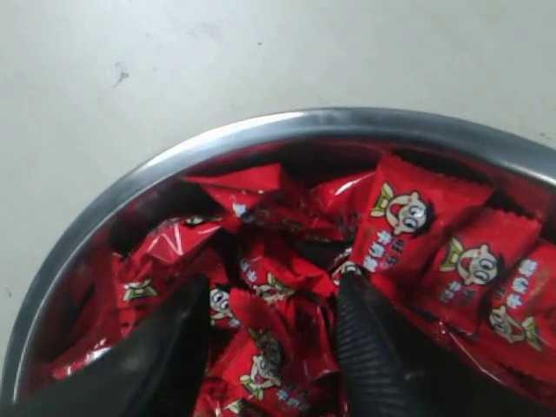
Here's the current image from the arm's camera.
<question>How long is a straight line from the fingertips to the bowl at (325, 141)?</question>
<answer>4.8 cm</answer>
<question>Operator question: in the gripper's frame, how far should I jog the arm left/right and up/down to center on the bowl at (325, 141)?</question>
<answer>1.4 cm right, 4.4 cm up</answer>
